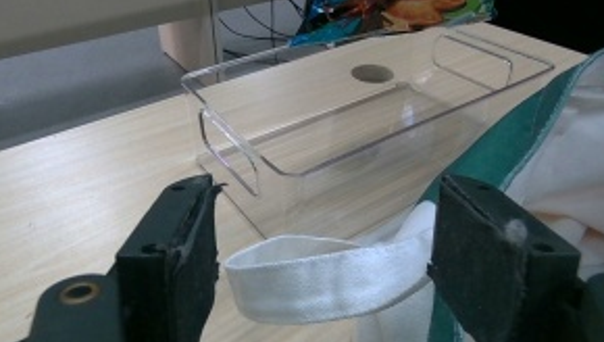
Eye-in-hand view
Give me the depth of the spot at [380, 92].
48.6 cm

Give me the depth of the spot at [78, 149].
39.9 cm

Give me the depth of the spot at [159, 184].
36.2 cm

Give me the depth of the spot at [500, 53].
39.7 cm

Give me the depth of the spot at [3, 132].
156.4 cm

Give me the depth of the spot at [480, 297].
8.5 cm

